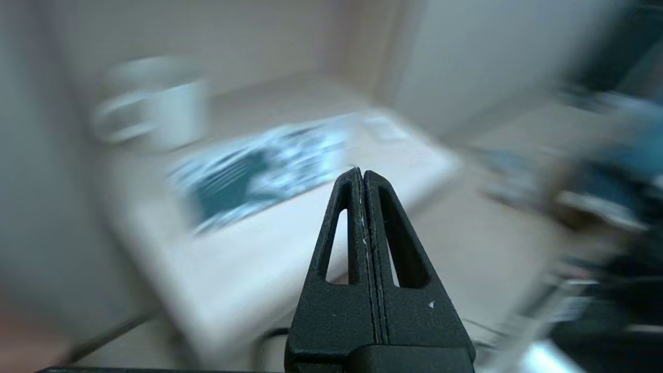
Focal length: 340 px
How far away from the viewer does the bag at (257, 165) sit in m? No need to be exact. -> Estimated at 0.4 m.
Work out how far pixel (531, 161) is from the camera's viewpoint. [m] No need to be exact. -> Close to 1.8 m.
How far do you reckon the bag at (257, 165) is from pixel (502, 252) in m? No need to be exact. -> About 1.3 m.
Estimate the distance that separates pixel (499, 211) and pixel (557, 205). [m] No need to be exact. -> Best guess: 0.3 m.
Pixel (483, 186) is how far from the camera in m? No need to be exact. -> Estimated at 1.6 m.
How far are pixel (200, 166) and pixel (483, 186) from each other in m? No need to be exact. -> It's about 1.5 m.
